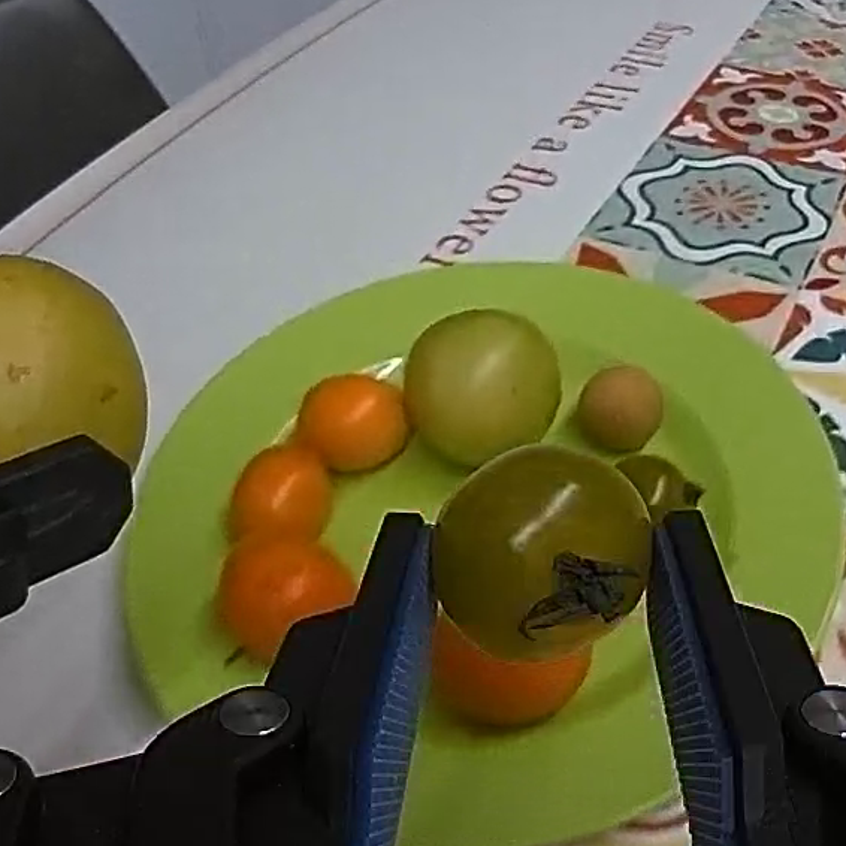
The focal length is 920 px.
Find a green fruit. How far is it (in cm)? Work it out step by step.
Position in the image: (540, 553)
Opposite edges: (451, 618), (630, 485)
Apparent size = sqrt((630 - 451)^2 + (618 - 485)^2) = 223 px
Physical size ≈ 2.9 cm
Distance from the camera = focal length * physical size / apparent size = 920 * 2.9 / 223 = 12.0 cm
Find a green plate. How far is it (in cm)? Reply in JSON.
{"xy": [739, 432], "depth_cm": 28.7}
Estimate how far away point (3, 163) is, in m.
0.490
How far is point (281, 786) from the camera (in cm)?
7.1
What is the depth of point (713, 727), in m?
0.079
